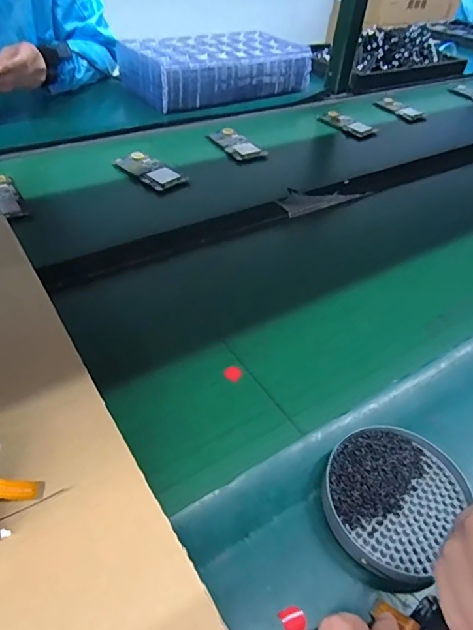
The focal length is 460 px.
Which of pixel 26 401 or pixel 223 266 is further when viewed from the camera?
pixel 223 266

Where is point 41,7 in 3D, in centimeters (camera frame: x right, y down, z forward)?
(-39.2, -61.9, 92.6)

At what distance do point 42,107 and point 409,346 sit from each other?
0.832m

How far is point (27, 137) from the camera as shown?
2.690ft

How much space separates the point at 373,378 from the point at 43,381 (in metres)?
0.304

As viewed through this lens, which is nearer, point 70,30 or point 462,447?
point 462,447

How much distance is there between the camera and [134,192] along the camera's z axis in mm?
680

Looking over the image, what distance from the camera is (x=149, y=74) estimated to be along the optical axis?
890 mm

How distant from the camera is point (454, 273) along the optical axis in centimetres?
62.1

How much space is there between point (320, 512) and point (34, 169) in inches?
24.50

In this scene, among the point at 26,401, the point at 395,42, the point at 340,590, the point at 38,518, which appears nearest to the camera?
the point at 38,518

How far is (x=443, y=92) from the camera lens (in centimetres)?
118.9

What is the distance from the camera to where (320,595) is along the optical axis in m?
0.317

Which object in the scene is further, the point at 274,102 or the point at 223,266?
the point at 274,102

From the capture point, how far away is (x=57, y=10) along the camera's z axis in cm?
94.3

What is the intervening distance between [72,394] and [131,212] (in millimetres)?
372

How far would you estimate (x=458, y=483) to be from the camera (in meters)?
0.370

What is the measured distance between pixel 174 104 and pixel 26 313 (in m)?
0.645

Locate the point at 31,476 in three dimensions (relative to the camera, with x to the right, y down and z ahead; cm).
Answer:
(-13.6, 10.7, 30.6)

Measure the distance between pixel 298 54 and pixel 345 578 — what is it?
40.59 inches

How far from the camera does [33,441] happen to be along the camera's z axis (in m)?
0.327

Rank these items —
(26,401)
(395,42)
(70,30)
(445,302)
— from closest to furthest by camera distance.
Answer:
(26,401), (445,302), (70,30), (395,42)

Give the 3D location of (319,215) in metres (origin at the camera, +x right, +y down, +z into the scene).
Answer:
(0.125, -0.149, 0.691)
